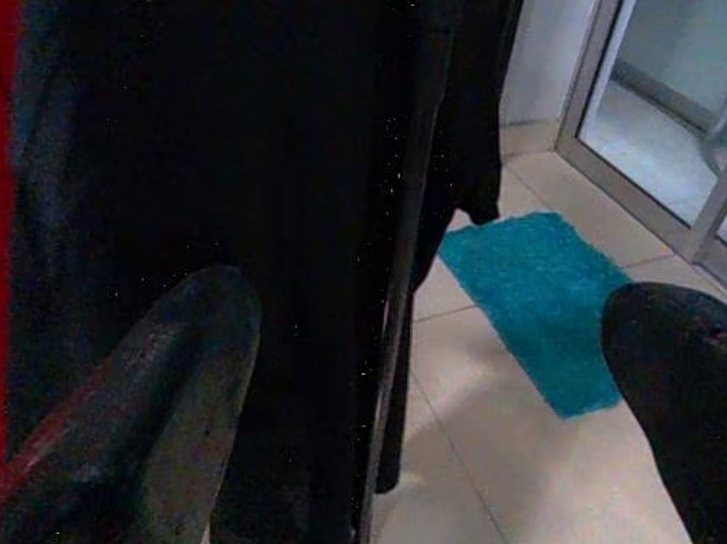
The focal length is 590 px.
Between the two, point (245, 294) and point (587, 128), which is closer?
point (245, 294)

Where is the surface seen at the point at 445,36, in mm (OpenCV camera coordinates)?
(43, -123, 303)

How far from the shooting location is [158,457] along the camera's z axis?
6.6cm

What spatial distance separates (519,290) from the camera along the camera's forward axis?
3.766 ft

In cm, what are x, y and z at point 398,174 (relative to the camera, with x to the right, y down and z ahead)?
(2.2, -6.0, 35.8)

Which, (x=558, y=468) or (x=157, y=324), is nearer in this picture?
(x=157, y=324)

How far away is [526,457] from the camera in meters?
0.897

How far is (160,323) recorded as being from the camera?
0.258 feet

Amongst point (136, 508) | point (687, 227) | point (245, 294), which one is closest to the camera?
point (136, 508)

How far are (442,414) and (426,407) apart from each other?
1.10 inches

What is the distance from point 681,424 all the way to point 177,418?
0.214 ft

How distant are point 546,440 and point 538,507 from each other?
10.7 cm

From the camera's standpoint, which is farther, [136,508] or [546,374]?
[546,374]

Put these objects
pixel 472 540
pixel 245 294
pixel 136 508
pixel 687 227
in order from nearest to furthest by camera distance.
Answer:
pixel 136 508
pixel 245 294
pixel 472 540
pixel 687 227

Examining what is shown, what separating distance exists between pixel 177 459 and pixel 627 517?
3.015ft

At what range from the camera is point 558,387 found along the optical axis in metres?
0.984

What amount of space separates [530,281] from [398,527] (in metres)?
0.550

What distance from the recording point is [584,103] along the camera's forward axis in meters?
1.394

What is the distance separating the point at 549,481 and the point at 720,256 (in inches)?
25.48

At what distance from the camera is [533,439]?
918mm

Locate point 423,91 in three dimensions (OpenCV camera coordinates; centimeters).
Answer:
(3.3, -9.9, 32.0)

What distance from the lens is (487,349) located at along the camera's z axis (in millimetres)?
1043

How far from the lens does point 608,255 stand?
1.219m
